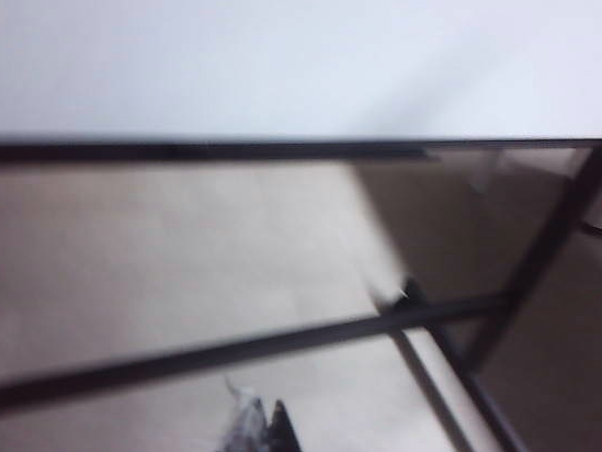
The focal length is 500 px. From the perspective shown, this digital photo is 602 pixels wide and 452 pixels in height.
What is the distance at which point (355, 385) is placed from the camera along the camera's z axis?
1103mm

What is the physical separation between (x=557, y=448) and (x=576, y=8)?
97.2 centimetres

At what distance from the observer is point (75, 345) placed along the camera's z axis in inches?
41.45

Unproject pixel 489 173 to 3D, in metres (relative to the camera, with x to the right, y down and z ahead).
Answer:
(0.707, -0.195, 1.851)

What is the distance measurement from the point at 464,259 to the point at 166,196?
892 mm

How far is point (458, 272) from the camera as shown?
4.638ft

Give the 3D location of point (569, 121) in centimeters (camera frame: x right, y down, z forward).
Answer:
(35.6, -13.9, 65.4)

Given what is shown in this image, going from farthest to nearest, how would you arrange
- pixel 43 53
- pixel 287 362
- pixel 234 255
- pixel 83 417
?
pixel 234 255
pixel 287 362
pixel 83 417
pixel 43 53

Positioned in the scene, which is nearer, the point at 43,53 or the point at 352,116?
the point at 43,53

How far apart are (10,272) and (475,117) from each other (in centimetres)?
106.3

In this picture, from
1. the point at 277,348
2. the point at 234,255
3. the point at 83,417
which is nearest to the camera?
the point at 277,348

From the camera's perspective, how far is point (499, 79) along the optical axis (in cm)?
56.4

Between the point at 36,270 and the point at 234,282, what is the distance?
452 millimetres

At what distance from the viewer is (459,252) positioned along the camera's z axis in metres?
1.478

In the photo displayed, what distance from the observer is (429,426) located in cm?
105.9

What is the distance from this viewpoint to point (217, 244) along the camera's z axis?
4.392ft

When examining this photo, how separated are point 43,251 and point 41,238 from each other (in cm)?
5.0

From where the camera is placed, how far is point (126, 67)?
0.433 m

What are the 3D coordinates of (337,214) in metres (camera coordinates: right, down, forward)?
(0.111, -0.035, 1.521)

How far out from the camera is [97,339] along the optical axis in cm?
107.0

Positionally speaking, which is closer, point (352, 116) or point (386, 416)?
point (352, 116)

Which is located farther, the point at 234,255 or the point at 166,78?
the point at 234,255

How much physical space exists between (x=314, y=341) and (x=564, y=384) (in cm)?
80.3
